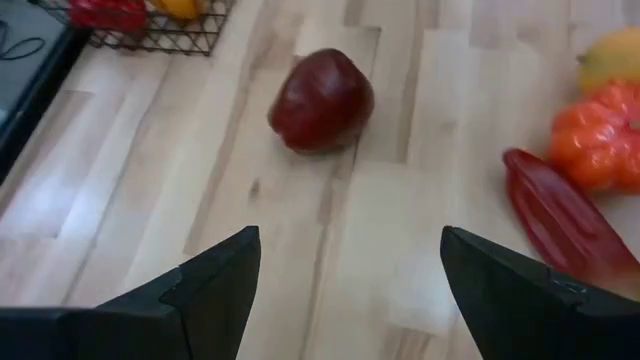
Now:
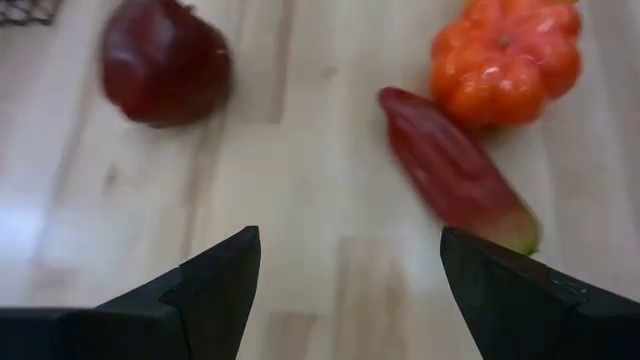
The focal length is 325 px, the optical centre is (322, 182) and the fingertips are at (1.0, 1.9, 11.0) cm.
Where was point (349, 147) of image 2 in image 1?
[467, 194]
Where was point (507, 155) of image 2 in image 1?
[621, 220]
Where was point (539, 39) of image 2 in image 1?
out of view
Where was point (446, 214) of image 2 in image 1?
[561, 266]
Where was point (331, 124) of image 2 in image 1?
[451, 172]
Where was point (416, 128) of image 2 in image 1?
[538, 187]
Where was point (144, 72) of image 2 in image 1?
[313, 111]
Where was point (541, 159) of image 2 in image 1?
out of view
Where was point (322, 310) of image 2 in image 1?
[436, 331]
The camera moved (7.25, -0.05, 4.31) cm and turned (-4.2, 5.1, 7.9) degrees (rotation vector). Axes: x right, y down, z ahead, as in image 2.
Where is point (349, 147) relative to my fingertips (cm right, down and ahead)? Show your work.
In image 1: (467, 194)
Lens distortion: small
Without the rotation = (467, 194) rotated by (4.2, -5.1, -7.9) degrees = (433, 153)
Parallax in x = 433 - 349 = 84 px
Pixels from centre = 433 - 322 = 111 px
Depth = (focal length * move right - pixels from centre * move ahead) / parallax = (325 * 7.25 - 111 * 4.31) / 84 = (2356.25 - 478.41) / 84 = 1877.84 / 84 = 22.4 cm
Right of the camera = (x - centre x) * depth / focal length = (349 - 322) * 22.4 / 325 = 1.9 cm
Down from the camera = (y - centre y) * depth / focal length = (147 - 182) * 22.4 / 325 = -2.4 cm
Offset = (right, down, depth) - fingertips = (1.9, -2.4, 22.4) - (1.0, 1.9, 11.0) = (0.9, -4.3, 11.4) cm
Between the fingers? no
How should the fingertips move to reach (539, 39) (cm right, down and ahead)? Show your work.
In image 1: out of view, so can't triangulate
Estimated depth ≈ 16.2 cm
Right of the camera ≈ 11.0 cm
Down from the camera ≈ -7.3 cm
Offset = (right, down, depth) - fingertips = (11.0, -7.3, 16.2) - (1.0, 1.9, 11.0) = (10.0, -9.2, 5.2) cm
Between the fingers? no
